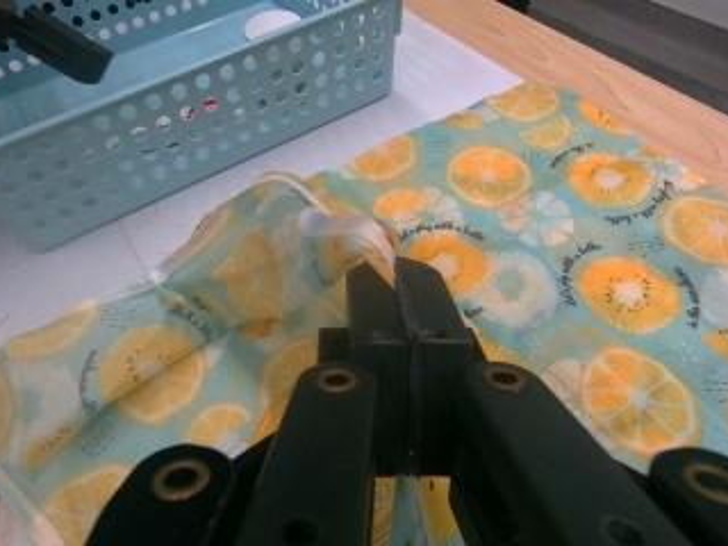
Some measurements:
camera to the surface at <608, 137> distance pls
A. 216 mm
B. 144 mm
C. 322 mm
C.
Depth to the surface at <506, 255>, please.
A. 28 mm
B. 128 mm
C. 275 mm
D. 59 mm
C.
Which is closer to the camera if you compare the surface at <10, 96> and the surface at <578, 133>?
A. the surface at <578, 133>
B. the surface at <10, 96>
A.
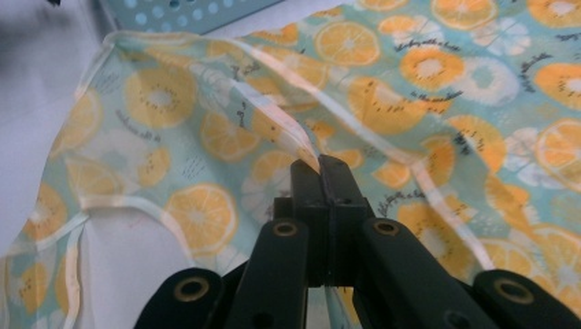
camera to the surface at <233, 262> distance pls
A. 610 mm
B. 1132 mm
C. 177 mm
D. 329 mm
C.
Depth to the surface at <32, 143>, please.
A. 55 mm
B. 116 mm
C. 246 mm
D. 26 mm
C.
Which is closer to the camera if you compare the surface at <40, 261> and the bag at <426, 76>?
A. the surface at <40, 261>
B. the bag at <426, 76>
A.
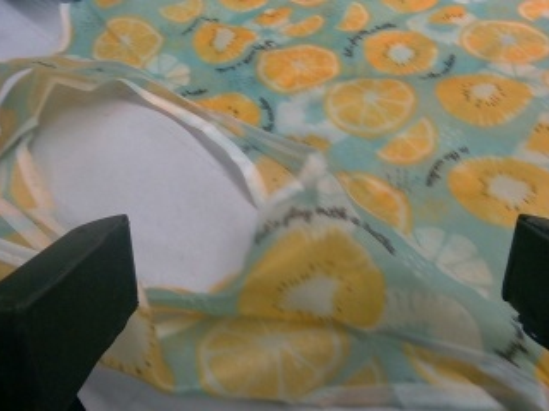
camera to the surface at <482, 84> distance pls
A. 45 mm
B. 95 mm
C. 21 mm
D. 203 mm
D.
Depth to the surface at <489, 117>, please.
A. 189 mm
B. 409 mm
A.
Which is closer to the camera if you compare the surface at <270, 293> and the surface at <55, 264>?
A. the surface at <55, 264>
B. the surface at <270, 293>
A.
